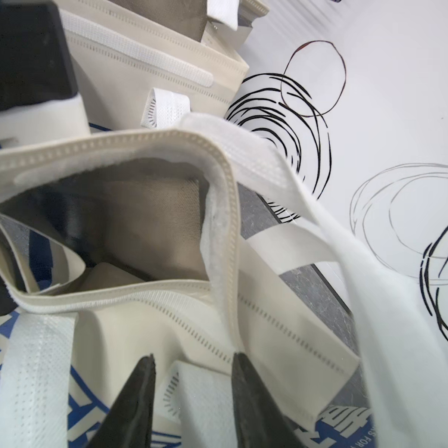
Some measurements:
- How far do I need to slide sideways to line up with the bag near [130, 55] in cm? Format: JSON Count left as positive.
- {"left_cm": 5}
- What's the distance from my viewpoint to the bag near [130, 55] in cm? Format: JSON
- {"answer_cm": 17}
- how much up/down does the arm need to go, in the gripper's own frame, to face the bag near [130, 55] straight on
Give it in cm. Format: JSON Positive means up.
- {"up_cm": 11}
